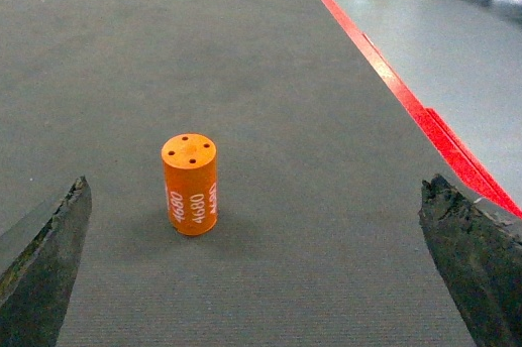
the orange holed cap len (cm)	8.8
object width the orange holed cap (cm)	4.1
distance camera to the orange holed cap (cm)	31.7
